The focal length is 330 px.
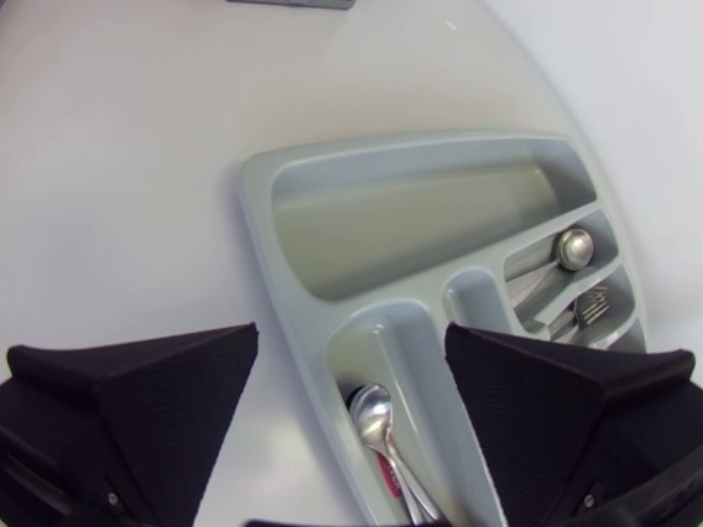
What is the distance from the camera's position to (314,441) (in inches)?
6.25

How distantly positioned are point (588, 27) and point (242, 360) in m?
0.762

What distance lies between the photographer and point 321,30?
0.262 meters

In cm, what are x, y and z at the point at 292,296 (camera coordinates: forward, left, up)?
(14.4, 2.6, -1.5)

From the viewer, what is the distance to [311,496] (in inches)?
5.80

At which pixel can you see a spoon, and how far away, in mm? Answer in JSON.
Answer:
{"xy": [372, 417], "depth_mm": 162}

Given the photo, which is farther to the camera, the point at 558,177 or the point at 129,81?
the point at 558,177

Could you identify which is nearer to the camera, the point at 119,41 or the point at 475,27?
the point at 119,41

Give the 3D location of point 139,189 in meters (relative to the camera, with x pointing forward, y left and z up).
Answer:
(0.156, 0.119, 0.040)

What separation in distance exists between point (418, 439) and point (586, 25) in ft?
2.441

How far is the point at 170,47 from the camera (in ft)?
0.617

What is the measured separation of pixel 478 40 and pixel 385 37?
237 mm

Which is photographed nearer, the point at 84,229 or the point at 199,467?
the point at 199,467

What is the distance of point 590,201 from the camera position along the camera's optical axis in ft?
0.943

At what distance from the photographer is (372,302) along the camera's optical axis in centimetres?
15.6

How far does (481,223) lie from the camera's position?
0.261 meters

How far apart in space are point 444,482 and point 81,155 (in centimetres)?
29.9

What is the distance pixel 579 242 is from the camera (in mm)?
295
